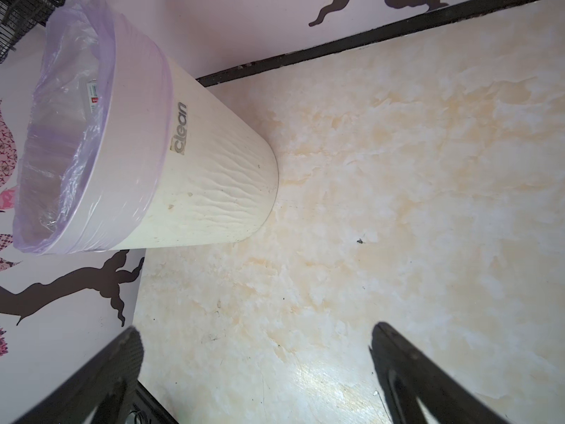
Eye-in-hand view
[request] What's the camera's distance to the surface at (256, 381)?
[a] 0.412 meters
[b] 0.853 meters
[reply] a
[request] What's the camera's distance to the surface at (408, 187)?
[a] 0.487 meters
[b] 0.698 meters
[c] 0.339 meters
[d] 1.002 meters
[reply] c
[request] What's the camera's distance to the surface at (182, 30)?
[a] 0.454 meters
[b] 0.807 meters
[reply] a
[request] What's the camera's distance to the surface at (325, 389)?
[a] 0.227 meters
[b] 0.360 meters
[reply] b
